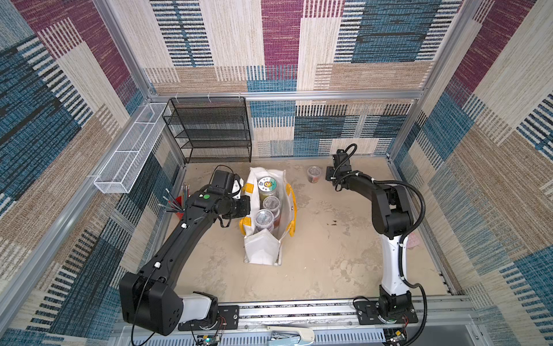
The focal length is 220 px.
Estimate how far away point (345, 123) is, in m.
1.114
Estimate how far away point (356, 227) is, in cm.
96.6
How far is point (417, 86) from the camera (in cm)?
95.2
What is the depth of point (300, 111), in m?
1.053
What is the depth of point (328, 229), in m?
0.962
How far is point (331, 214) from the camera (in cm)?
101.1
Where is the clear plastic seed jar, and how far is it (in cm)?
(314, 172), 111.1 cm
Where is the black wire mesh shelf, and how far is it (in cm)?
(205, 129), 112.2 cm
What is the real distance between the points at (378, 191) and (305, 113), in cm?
58.7
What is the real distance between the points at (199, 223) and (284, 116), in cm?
72.8
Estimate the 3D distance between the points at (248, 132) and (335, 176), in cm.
49.2
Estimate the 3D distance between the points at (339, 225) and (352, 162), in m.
0.410
